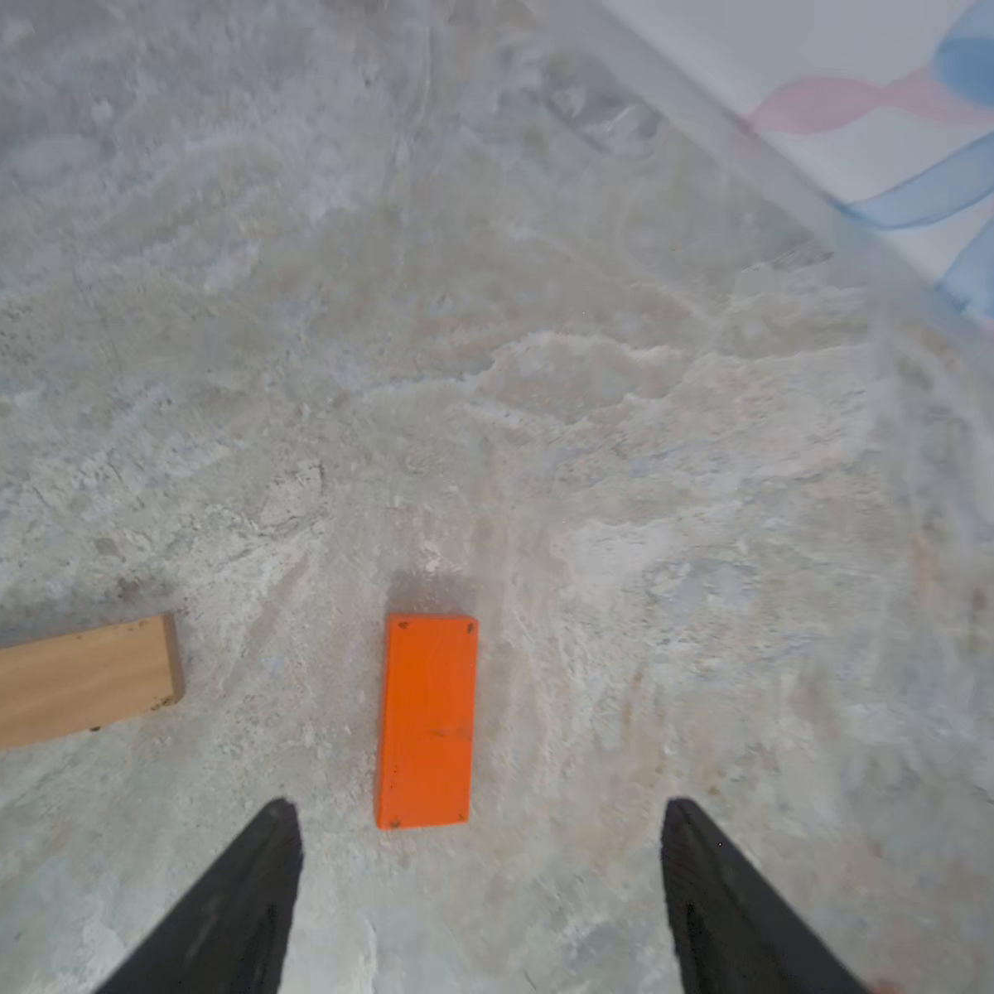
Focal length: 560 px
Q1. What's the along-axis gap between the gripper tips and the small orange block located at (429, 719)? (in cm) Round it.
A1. around 6 cm

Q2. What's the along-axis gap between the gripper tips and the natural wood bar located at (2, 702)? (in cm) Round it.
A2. around 4 cm

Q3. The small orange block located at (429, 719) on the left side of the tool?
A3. yes

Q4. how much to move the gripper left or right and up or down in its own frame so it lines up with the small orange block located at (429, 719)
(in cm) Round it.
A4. left: 2 cm and down: 5 cm

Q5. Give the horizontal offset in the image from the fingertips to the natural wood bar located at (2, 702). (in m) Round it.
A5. left: 0.12 m

